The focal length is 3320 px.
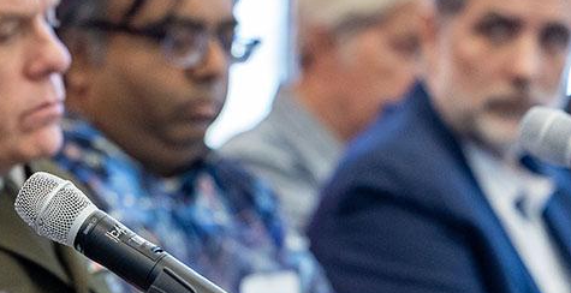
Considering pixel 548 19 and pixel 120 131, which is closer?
pixel 120 131

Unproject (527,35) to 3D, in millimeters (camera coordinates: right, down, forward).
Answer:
(545, -251, 7541)

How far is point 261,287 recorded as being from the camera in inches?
252

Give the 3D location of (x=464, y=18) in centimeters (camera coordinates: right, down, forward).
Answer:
(41, -29, 765)

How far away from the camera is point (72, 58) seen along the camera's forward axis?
629 centimetres

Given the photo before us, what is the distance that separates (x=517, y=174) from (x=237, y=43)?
1.33m

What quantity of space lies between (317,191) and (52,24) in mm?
3493

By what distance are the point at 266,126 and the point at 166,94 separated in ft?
9.70

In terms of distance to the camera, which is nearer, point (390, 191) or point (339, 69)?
point (390, 191)

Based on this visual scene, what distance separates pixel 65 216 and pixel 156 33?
289 cm

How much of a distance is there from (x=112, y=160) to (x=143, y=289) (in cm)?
283

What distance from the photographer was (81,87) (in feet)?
20.6

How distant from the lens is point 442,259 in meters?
6.82

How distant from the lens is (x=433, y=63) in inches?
308

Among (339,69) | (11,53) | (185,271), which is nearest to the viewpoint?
(185,271)

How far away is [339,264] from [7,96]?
2.27 metres

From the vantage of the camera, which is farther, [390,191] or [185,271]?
[390,191]

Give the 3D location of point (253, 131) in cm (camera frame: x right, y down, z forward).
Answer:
(-9, -4, 908)

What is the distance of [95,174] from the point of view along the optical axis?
5.88m

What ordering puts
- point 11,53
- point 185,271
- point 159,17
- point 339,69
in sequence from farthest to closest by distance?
point 339,69 → point 159,17 → point 11,53 → point 185,271

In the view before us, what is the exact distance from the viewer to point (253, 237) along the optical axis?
653cm

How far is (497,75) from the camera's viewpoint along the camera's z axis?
7533 mm

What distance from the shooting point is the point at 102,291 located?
16.2ft
